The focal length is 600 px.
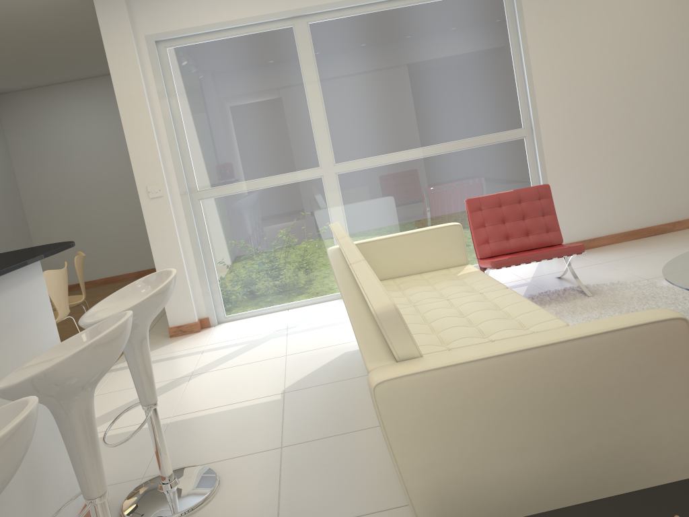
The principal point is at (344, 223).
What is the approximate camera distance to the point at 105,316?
8.43ft

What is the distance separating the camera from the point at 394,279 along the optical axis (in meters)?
4.18

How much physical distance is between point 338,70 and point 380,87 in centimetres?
42

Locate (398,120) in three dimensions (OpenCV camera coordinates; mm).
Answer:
(510, -964, 5606)

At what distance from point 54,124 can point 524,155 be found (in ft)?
23.5

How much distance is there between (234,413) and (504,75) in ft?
13.0

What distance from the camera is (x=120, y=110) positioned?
5.24 metres

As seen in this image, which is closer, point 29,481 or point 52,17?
point 29,481

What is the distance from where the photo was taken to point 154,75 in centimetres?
532

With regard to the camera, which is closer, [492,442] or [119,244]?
[492,442]

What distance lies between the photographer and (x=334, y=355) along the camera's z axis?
418cm

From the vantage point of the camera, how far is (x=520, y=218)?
191 inches

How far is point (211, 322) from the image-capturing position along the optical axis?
5.60 meters

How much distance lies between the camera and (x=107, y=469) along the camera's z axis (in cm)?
311

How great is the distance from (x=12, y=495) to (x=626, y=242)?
18.0 ft

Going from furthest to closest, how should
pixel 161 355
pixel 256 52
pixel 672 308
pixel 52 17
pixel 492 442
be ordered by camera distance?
pixel 52 17 > pixel 256 52 > pixel 161 355 > pixel 672 308 > pixel 492 442

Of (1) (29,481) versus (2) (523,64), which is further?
(2) (523,64)

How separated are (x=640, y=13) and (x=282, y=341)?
4.48 m

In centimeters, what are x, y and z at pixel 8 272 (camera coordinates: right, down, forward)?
(-121, 18, 214)

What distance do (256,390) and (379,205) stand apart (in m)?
2.41

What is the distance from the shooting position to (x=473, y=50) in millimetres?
5590

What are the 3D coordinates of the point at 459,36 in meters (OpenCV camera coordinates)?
(1.07, -1.74, 5.57)

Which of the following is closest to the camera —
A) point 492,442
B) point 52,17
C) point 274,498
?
point 492,442
